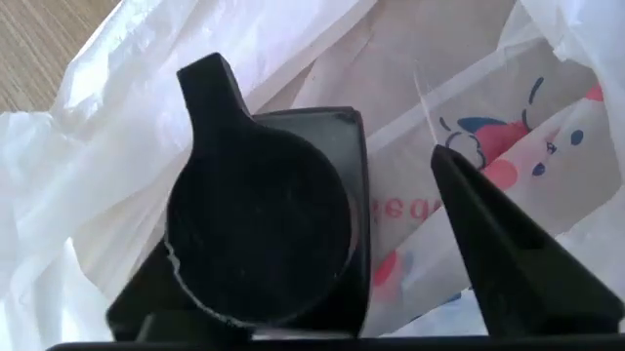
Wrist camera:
Q: Give me the depth of pixel (455, 126).
A: 16.0 cm.
Q: Compare the depth of pixel (163, 36) and pixel (403, 55). Which is farther?
A: Pixel (403, 55).
Q: depth from camera for pixel (53, 203)
A: 14.1 cm.
